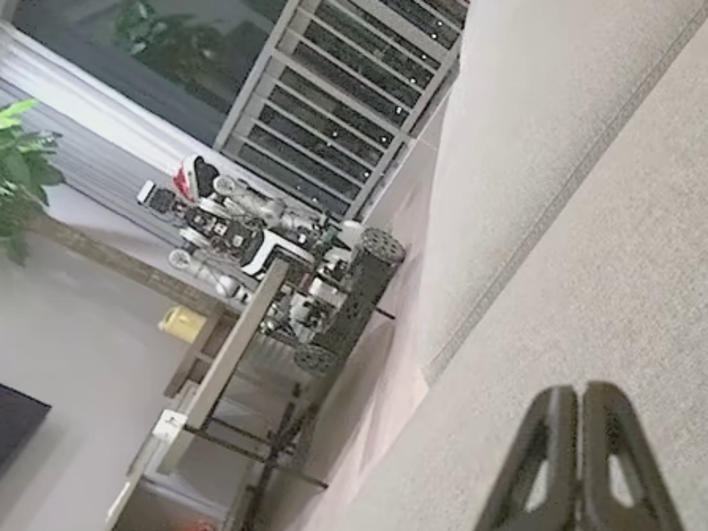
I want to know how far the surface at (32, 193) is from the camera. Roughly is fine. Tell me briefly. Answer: Somewhere near 394 cm.
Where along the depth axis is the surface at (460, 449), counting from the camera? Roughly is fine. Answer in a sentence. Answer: The depth is 42 cm.
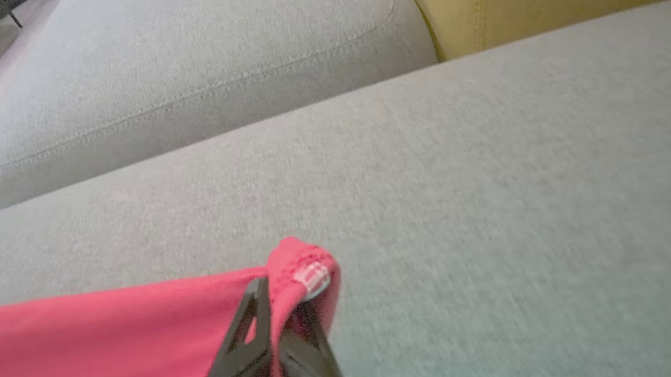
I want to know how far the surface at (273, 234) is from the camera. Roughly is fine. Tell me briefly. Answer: Somewhere near 20 cm.
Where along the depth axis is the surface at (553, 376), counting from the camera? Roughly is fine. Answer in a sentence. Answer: The depth is 13 cm.
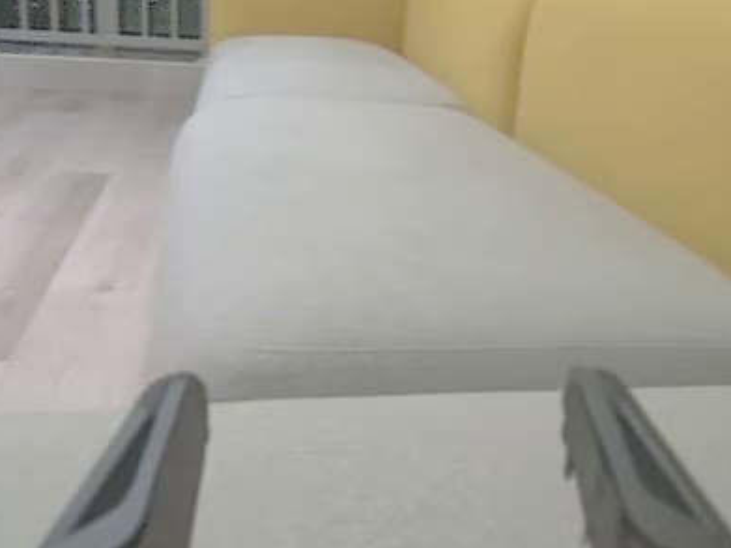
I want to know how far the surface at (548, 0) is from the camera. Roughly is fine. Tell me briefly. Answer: Somewhere near 165 cm.
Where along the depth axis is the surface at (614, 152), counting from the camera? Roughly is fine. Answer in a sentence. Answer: The depth is 131 cm.
